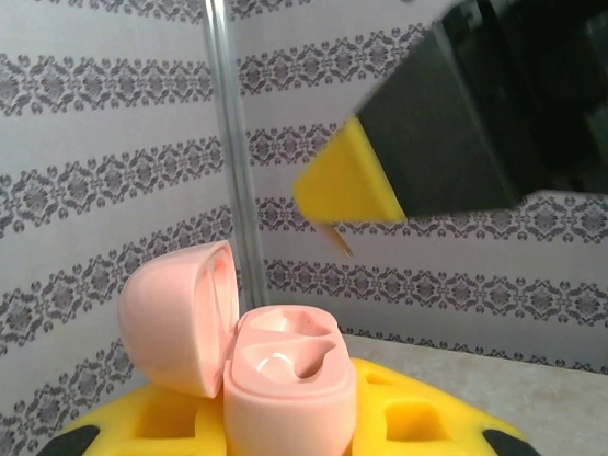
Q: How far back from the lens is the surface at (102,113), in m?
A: 0.597 meters
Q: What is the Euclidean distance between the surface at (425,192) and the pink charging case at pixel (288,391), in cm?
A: 8.8 centimeters
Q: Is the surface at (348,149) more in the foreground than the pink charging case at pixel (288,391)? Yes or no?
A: No
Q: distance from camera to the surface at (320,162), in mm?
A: 141 millimeters
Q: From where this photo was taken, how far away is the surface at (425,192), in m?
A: 0.130 meters
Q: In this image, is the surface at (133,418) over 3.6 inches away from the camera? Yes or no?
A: No
